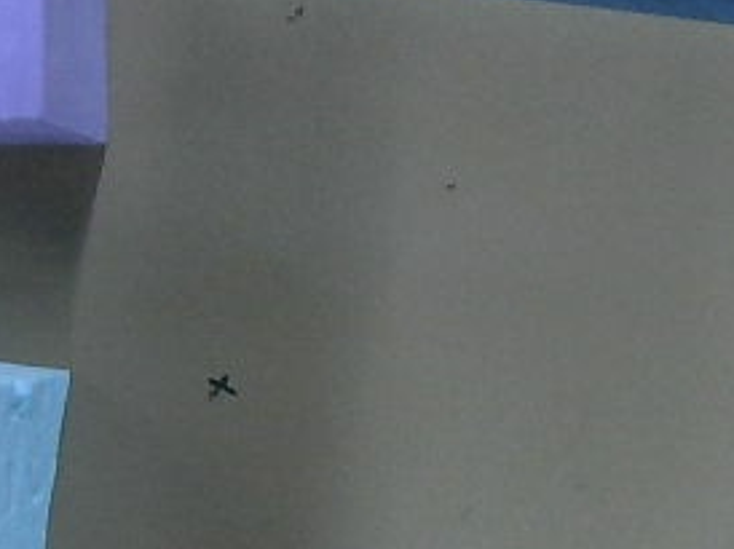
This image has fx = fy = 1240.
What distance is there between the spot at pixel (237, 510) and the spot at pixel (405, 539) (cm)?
They're about 4.8 cm apart.
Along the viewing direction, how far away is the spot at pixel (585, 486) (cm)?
It's roughly 34.2 cm from the lens.
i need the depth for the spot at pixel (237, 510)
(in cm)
It's about 34.7 cm away.
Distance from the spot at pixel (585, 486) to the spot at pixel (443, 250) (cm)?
Around 7.7 cm, point to point.
